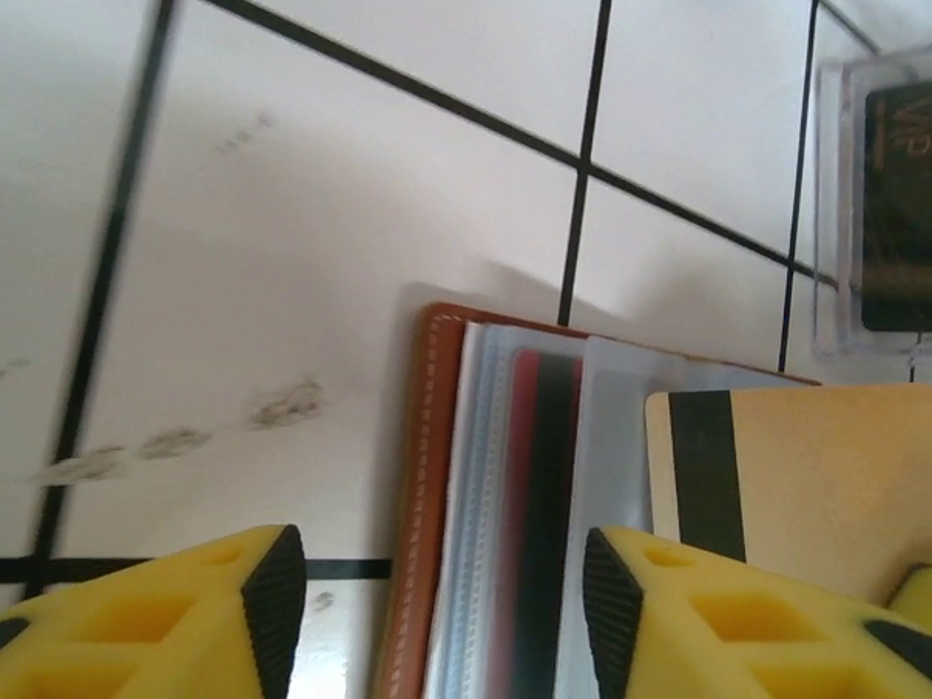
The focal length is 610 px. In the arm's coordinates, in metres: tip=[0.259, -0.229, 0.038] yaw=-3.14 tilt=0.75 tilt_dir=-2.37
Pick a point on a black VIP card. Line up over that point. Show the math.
Black VIP card: at (895, 286)
Where the gripper would land: (352, 509)
Offset right in the picture ≈ 0.200 m
Offset up in the picture ≈ 0.054 m
Picture right, in the arm's axes = (cos(yaw), sin(yaw)) = (cos(-3.14), sin(-3.14)) = (-1.000, -0.002)
Picture up, in the arm's axes = (-sin(yaw), cos(yaw)) = (0.002, -1.000)
Move = offset right × picture right + offset up × picture up = 0.200 × (-1.000, -0.002) + 0.054 × (0.002, -1.000) = (-0.200, -0.054) m
Target = tip + move = (0.259, -0.229) + (-0.200, -0.054) = (0.059, -0.283) m
Distance to move = √((-0.200)² + (-0.054)²) = 0.207 m
Lined up to begin with (within 0.02 m)? 0.207 ≥ 0.02, so no
